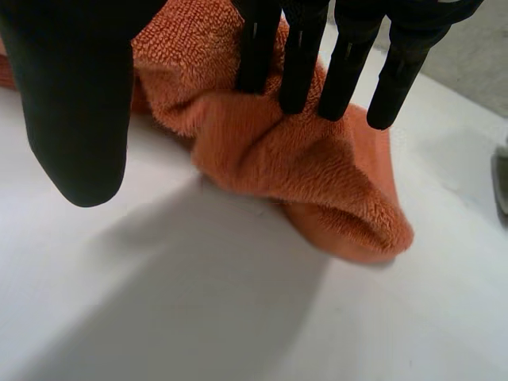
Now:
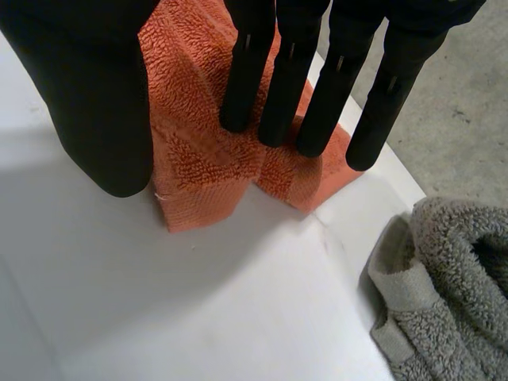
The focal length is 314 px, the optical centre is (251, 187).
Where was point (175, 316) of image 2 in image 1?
[427, 278]
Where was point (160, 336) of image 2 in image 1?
[428, 289]
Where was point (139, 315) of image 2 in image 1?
[414, 283]
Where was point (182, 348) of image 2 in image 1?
[440, 292]
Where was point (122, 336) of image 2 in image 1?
[415, 295]
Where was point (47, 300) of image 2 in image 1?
[380, 289]
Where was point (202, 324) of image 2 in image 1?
[440, 277]
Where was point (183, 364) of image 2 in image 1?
[445, 299]
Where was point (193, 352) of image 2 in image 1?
[445, 292]
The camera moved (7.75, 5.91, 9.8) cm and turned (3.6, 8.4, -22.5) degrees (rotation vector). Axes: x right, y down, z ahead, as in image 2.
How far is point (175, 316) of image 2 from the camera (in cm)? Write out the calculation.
In image 1: (427, 278)
Lens distortion: small
Corrected for the turn = (427, 278) rotated by (-3.6, -8.4, 22.5) degrees = (326, 344)
Parallax in x = 326 - 175 = 151 px
Pixels from centre = 326 - 251 = 75 px
Depth = (focal length · move right - pixels from centre · move ahead) / parallax = (314 · 7.75 - 75 · 9.8) / 151 = (2433.5 - 735) / 151 = 1698.5 / 151 = 11.2 cm
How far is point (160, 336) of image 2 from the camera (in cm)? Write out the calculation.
In image 1: (428, 289)
Lens distortion: small
Corrected for the turn = (428, 289) rotated by (-3.6, -8.4, 22.5) degrees = (323, 354)
Parallax in x = 323 - 160 = 163 px
Pixels from centre = 323 - 251 = 72 px
Depth = (focal length · move right - pixels from centre · move ahead) / parallax = (314 · 7.75 - 72 · 9.8) / 163 = (2433.5 - 705.6) / 163 = 1727.9 / 163 = 10.6 cm
